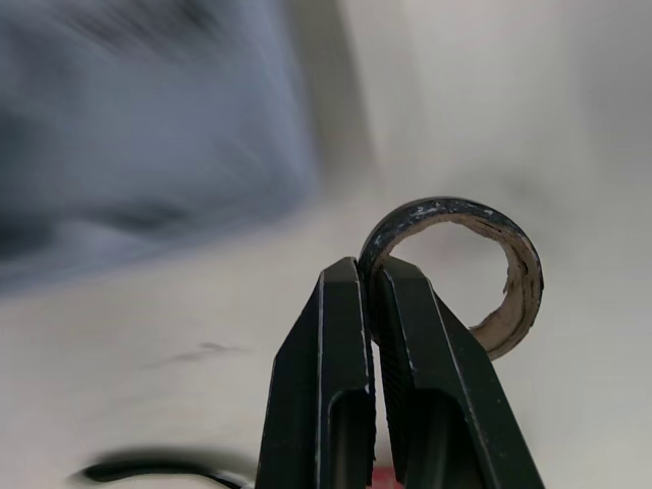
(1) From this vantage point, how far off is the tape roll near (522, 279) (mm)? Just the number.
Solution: 86
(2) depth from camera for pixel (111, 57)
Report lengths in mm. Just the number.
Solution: 101
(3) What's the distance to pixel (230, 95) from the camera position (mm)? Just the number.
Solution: 103
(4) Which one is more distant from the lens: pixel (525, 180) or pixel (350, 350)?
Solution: pixel (525, 180)
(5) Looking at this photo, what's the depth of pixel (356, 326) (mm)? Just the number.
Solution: 66
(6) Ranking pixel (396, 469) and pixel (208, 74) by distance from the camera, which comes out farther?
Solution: pixel (208, 74)
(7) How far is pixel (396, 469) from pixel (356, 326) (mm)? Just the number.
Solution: 25
